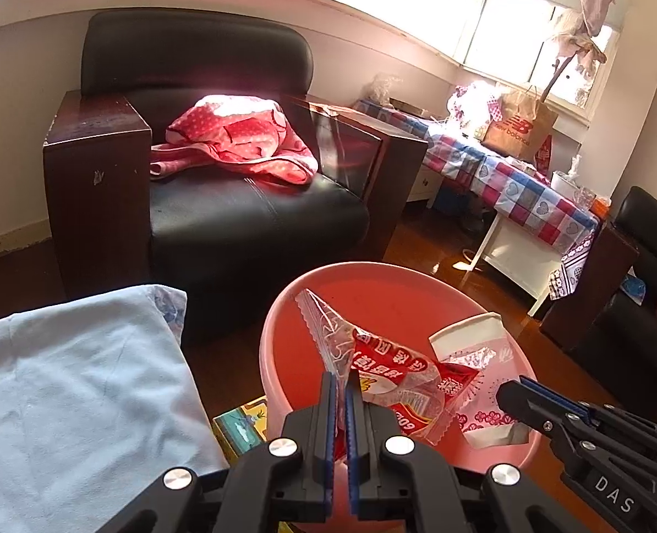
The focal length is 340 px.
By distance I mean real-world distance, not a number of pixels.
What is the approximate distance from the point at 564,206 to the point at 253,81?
1.237m

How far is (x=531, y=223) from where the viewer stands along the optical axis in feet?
3.965

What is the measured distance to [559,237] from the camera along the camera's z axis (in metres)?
1.131

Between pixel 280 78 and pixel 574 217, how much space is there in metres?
1.218

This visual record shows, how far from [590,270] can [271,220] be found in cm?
116.7

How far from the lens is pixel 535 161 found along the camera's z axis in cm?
159.8

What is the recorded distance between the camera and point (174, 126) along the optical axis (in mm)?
725

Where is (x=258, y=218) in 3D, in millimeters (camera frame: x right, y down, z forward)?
(-147, -103, 706)

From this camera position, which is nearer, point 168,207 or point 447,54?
point 168,207

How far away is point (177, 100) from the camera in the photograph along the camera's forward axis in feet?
2.731

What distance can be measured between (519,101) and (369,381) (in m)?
1.826

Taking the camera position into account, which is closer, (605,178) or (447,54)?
(605,178)

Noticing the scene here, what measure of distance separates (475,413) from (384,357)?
98mm

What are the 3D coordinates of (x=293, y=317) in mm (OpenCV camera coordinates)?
(-28, 40, 267)

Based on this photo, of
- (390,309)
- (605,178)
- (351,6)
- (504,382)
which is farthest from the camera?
(605,178)

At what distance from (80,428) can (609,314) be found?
1.473 meters

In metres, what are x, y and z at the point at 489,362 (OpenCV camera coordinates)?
(0.099, 0.058, 0.186)

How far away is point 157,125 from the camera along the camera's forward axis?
796 millimetres

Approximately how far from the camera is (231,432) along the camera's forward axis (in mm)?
374

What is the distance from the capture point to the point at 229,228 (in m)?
0.660

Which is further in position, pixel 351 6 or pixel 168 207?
pixel 351 6

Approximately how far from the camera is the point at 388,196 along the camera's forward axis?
0.931 m

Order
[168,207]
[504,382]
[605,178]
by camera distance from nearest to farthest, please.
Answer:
1. [504,382]
2. [168,207]
3. [605,178]
